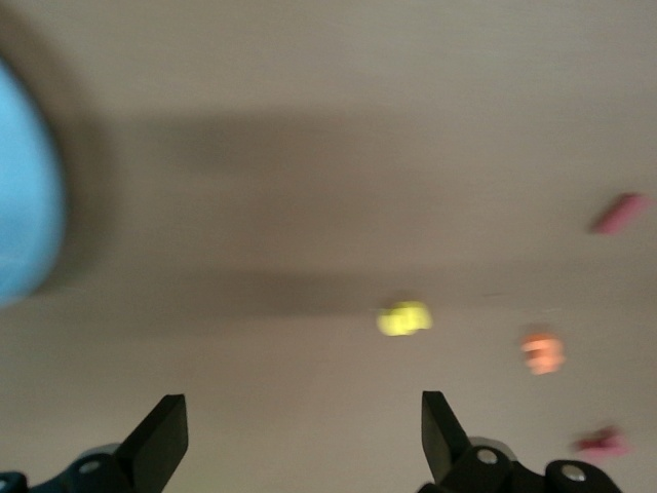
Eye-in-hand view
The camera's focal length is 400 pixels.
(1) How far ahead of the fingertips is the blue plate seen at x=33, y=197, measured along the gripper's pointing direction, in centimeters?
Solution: 7.5
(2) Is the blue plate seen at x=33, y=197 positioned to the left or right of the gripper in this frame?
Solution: left
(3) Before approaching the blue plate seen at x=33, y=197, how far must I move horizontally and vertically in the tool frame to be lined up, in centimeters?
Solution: 16.5 left, 8.7 up
